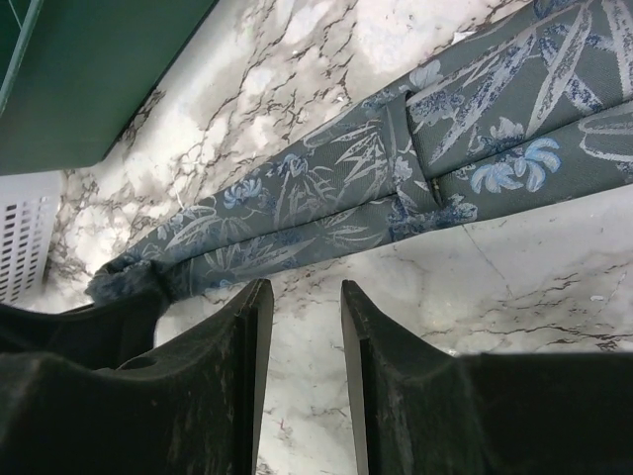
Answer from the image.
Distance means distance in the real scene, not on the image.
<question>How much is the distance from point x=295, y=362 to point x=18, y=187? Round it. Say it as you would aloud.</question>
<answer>eleven inches</answer>
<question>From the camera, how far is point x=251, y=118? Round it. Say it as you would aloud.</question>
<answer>eight inches</answer>
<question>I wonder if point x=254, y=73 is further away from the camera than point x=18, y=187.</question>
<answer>no</answer>
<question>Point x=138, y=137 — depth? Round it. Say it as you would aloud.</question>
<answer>eleven inches</answer>
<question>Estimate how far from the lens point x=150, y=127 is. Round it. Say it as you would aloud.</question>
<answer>eleven inches</answer>
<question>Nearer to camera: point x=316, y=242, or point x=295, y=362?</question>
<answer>point x=316, y=242</answer>
